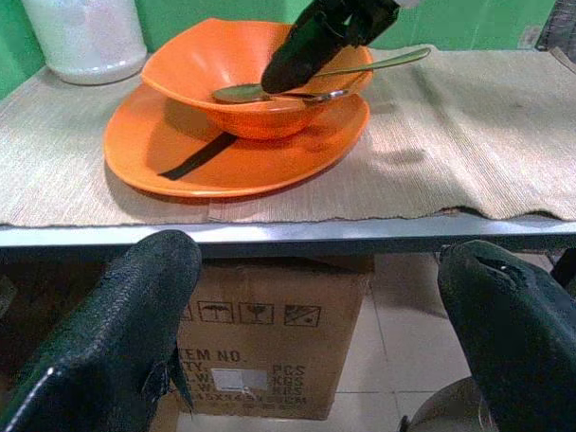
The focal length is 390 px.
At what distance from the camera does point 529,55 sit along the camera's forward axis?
472mm

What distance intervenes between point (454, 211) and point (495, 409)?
0.715ft

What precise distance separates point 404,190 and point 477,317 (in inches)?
8.38

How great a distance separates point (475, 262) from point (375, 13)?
196mm

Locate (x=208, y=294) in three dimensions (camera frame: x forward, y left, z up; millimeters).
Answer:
(486, 100, -99)

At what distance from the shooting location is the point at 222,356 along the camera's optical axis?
2.022 ft

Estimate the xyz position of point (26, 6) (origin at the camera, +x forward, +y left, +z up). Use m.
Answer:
(0.362, 0.247, 0.198)

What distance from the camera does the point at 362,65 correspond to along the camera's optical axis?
306 millimetres

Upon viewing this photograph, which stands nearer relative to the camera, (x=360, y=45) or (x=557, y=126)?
(x=360, y=45)

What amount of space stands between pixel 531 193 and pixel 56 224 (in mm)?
341

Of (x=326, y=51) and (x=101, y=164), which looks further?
(x=101, y=164)

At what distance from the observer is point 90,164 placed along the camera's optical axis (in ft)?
0.995

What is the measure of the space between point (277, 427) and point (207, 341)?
0.912ft

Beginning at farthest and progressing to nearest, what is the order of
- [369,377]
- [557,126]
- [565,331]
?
[369,377] → [557,126] → [565,331]

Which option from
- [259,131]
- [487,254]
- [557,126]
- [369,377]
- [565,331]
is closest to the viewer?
[565,331]

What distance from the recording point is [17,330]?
1.449 feet

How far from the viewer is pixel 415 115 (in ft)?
1.193

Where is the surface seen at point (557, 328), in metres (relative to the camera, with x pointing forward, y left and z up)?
(0.063, -0.044, -0.018)

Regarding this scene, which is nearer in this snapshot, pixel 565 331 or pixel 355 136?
pixel 565 331

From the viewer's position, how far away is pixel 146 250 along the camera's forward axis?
0.082m

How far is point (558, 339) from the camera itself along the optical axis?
6.2 centimetres

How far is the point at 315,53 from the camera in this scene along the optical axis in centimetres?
25.8

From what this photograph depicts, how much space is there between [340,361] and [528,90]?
46.6 centimetres
